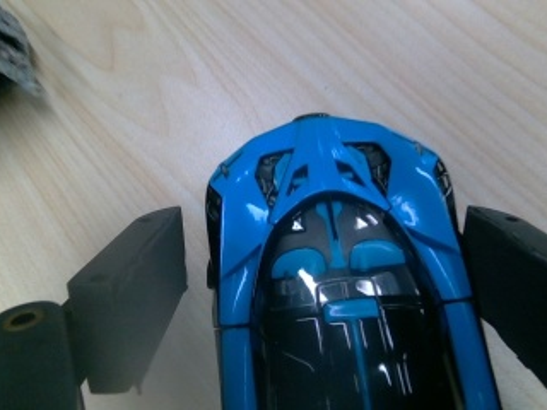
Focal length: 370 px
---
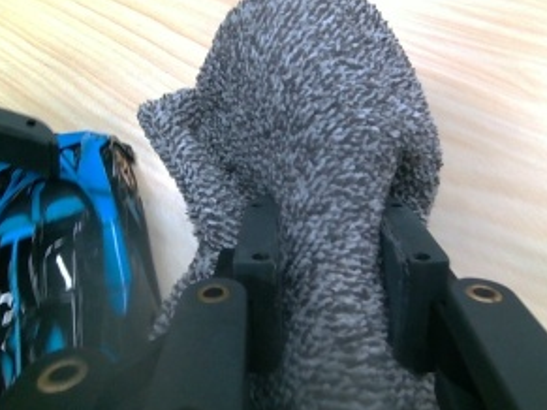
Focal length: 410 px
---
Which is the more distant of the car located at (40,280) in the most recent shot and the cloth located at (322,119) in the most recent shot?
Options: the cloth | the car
the car
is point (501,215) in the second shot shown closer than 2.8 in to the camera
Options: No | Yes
No
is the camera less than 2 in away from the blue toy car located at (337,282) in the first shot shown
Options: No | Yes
No
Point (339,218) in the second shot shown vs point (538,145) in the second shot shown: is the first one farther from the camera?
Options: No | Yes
No
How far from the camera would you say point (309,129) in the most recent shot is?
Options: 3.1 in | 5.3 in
3.1 in
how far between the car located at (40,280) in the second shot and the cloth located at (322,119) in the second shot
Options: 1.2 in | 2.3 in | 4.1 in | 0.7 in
4.1 in
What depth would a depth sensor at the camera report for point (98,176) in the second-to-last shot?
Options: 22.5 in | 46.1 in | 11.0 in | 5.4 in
5.4 in
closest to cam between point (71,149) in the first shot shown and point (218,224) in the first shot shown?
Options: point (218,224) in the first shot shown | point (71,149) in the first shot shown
point (218,224) in the first shot shown
